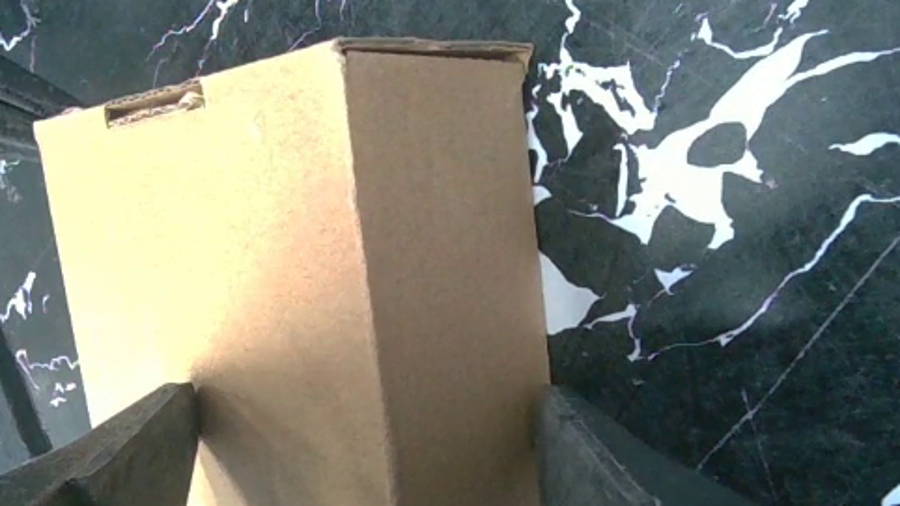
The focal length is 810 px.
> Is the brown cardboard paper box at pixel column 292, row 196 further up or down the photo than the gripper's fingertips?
up
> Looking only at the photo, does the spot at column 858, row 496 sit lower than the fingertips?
yes
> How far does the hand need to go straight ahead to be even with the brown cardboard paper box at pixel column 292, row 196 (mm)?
6 mm
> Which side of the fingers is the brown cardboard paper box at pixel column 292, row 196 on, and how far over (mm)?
9 mm to the left
